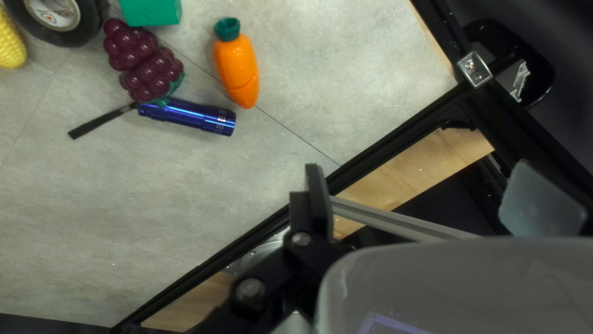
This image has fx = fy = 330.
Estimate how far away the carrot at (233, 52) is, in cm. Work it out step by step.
True span ≈ 7.9 cm
Opposite edges: (224, 18), (248, 108)
Apparent span = √((248 − 224)² + (108 − 18)²) = 93 px
Distance = focal length × true span ÷ apparent span = 330 × 7.9 ÷ 93 = 28.0 cm
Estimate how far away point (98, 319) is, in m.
0.646
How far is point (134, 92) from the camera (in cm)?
26.4
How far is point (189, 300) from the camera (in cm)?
64.3
